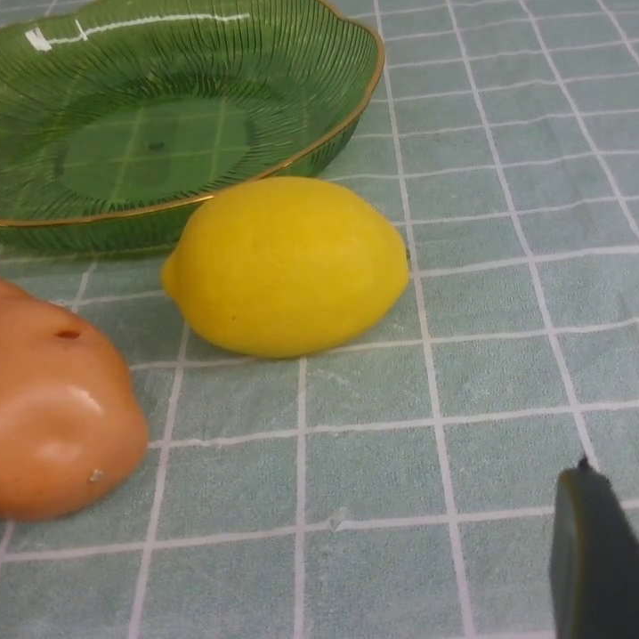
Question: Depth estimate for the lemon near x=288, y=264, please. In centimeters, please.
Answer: 27.4 cm

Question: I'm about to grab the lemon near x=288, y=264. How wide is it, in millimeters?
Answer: 80 mm

